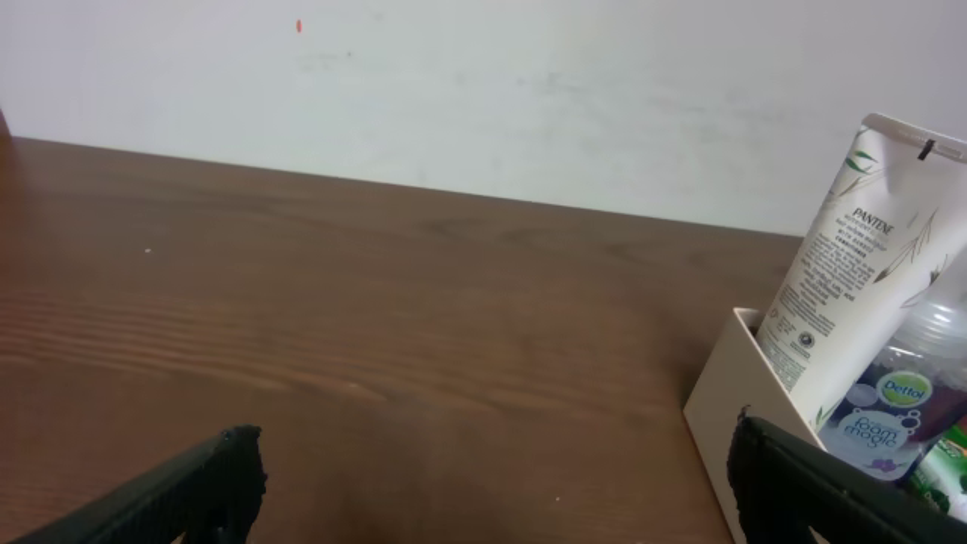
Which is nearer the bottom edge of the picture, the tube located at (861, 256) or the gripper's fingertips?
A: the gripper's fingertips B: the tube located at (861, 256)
A
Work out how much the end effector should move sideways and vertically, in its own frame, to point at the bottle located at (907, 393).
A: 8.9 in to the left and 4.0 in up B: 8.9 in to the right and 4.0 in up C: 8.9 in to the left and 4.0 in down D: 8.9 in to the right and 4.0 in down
D
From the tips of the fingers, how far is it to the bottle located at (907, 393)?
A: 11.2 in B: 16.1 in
A
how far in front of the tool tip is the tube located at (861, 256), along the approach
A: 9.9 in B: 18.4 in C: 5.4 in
C
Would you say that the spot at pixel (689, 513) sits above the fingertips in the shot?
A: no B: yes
A
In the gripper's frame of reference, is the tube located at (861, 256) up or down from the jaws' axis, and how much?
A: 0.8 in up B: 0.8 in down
B
